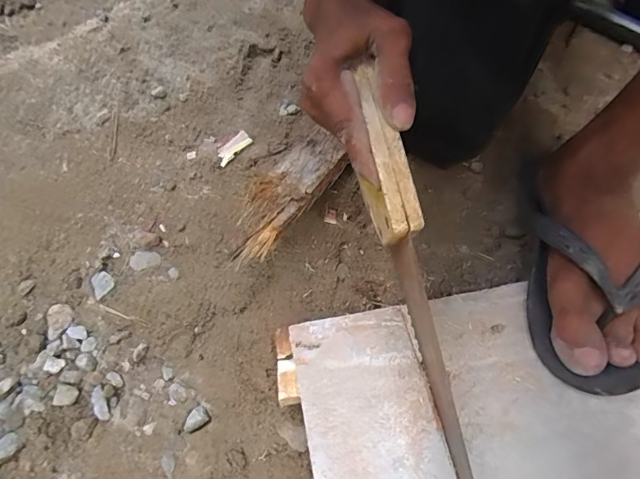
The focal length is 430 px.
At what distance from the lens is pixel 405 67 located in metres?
0.260

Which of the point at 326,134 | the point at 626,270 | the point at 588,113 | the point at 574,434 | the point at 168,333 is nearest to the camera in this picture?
the point at 574,434

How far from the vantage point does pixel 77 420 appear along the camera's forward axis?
36.4 cm

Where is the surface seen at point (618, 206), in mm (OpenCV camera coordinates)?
(232, -26, 333)

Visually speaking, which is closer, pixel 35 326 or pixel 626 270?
pixel 626 270

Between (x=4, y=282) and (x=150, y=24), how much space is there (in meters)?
0.323

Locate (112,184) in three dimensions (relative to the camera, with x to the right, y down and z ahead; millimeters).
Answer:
(-211, -56, 436)

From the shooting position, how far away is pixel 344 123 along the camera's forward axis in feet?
0.880

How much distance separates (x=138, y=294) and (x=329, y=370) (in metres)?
0.198

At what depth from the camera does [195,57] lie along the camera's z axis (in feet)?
1.569

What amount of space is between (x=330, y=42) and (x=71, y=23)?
418mm

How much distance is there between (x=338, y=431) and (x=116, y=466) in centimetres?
19.3

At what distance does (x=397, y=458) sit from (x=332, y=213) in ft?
0.713

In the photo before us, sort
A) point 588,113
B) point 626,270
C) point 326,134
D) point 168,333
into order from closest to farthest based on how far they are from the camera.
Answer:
point 626,270 < point 168,333 < point 326,134 < point 588,113

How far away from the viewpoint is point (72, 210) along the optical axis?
42.6cm

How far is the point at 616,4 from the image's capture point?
1.824 ft

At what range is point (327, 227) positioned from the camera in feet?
1.359

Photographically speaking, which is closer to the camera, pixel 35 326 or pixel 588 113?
pixel 35 326

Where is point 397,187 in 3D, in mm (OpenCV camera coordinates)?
(48, -32, 264)

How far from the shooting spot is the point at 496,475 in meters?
0.285

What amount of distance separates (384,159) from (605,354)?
211mm

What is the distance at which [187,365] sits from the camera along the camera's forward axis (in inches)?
14.94

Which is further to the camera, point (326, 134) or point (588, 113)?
point (588, 113)
